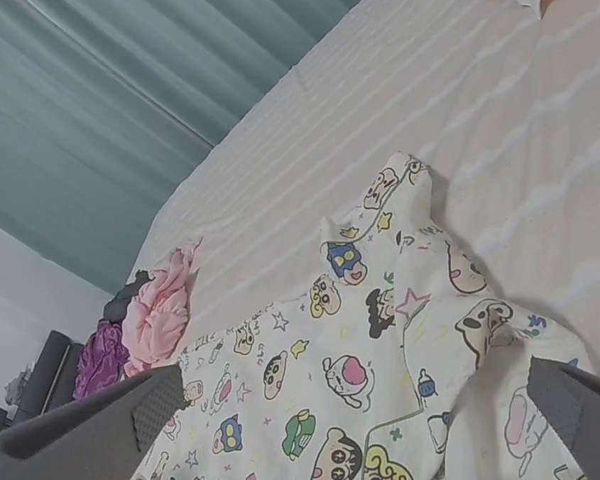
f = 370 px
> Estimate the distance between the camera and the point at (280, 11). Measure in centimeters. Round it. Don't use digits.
one hundred thirty-seven centimetres
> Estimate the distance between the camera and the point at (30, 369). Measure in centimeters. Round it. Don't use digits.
two hundred twenty centimetres
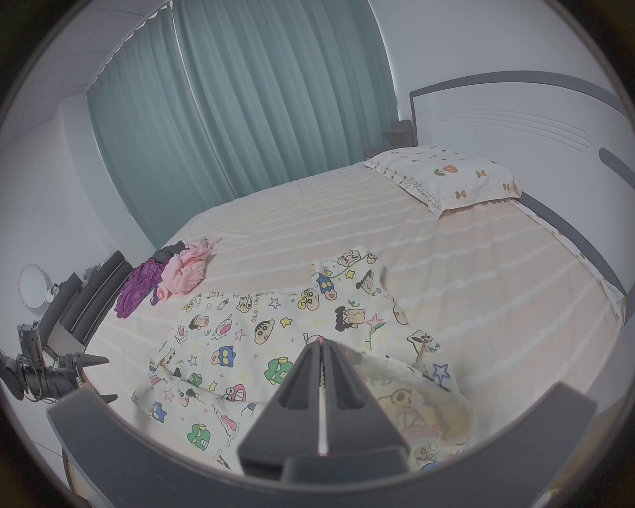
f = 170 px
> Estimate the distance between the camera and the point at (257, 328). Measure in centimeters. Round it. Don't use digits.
thirty centimetres
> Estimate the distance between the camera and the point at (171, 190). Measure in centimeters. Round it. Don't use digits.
one hundred forty-five centimetres
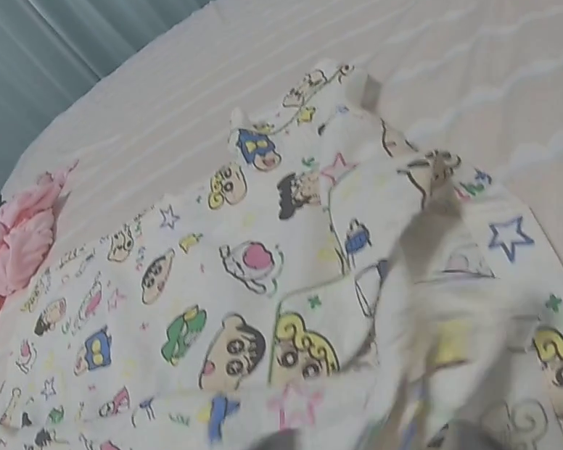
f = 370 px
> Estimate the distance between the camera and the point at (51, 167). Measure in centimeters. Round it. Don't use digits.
ninety-three centimetres
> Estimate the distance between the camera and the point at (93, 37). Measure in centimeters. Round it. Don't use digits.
one hundred forty-eight centimetres
